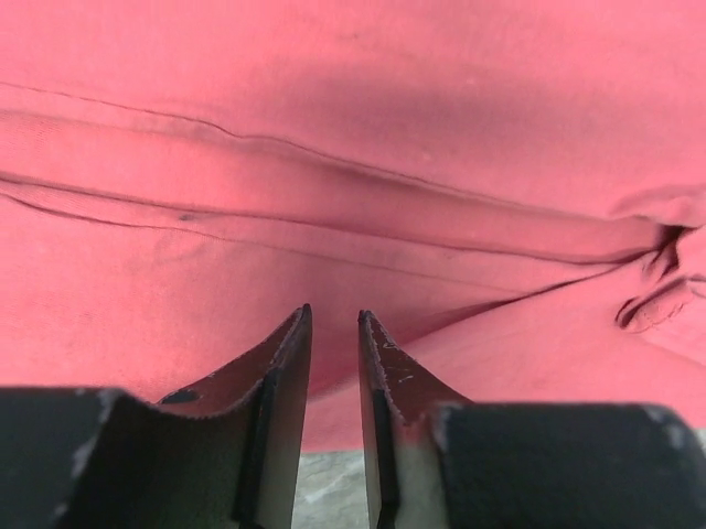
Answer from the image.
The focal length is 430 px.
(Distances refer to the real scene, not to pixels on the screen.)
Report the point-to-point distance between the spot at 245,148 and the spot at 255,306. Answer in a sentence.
The segment joining the spot at 245,148 and the spot at 255,306 has a length of 5.7 cm.
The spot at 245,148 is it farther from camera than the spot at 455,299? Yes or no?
No
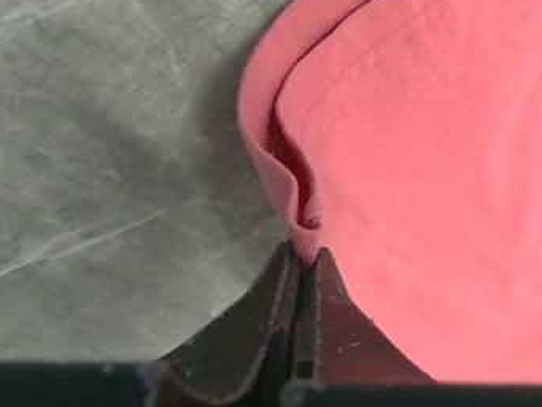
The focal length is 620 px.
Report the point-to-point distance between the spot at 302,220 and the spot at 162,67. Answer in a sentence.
The segment joining the spot at 302,220 and the spot at 162,67 has a length of 5.9 cm.
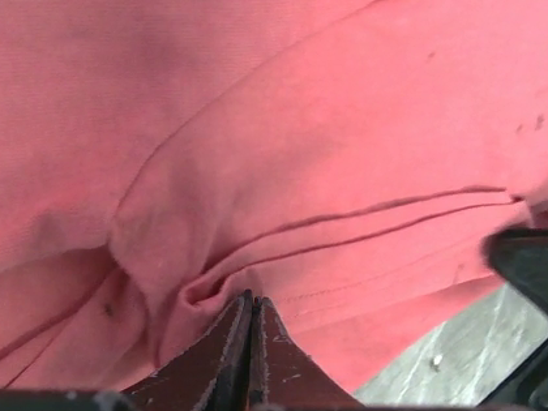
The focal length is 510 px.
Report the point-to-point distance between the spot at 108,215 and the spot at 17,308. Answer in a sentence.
The segment joining the spot at 108,215 and the spot at 17,308 has a length of 3.4 cm.
